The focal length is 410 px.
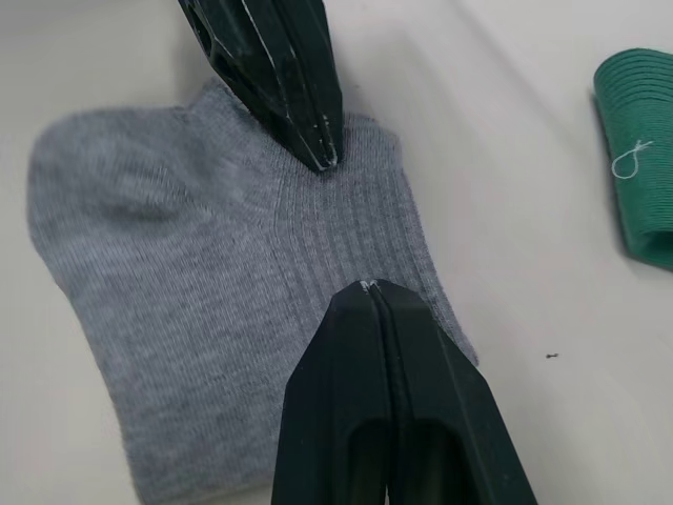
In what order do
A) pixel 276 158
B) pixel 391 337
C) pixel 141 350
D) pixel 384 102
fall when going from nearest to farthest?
pixel 391 337 → pixel 141 350 → pixel 276 158 → pixel 384 102

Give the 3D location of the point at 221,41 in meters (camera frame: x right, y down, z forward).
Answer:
(-0.029, -0.053, 0.103)

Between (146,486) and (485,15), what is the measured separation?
0.21m

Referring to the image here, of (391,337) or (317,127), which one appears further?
(317,127)

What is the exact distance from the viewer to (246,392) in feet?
0.29

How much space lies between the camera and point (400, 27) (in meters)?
0.18

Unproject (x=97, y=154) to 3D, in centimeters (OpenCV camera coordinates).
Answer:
(-6.0, -2.4, 10.3)

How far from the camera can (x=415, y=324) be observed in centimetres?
7.3

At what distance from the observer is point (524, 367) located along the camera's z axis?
112 mm

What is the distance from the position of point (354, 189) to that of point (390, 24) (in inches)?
4.14

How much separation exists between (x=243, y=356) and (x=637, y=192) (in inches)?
4.99

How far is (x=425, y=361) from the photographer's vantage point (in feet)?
0.22

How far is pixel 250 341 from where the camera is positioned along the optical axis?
9.3 centimetres

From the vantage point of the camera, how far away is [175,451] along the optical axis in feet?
0.27

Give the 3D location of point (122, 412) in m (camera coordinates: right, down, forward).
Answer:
(-0.045, 0.034, 0.086)

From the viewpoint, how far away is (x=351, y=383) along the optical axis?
6.0 centimetres

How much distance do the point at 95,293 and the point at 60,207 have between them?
25 mm

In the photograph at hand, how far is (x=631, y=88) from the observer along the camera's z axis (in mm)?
140

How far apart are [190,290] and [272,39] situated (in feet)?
0.21

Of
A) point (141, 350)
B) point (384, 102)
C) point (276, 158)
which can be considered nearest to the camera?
point (141, 350)

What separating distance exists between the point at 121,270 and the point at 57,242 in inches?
0.76

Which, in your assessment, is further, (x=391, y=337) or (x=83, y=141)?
(x=83, y=141)
